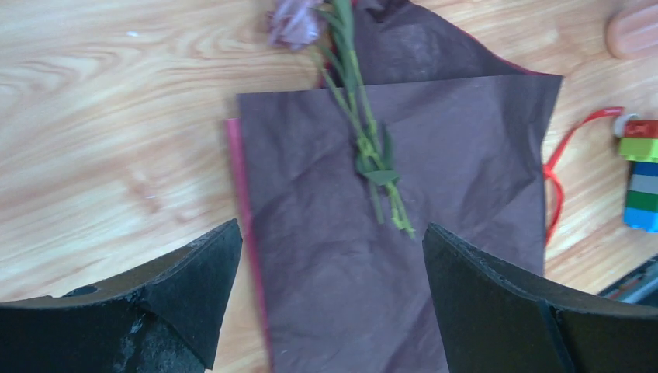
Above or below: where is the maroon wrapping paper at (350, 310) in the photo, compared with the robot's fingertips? Below.
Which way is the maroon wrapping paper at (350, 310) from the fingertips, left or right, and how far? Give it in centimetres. 1.4 centimetres to the right.
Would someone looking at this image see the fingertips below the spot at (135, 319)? No.
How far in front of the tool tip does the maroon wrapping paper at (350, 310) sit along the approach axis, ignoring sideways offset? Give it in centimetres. 2.1 centimetres.
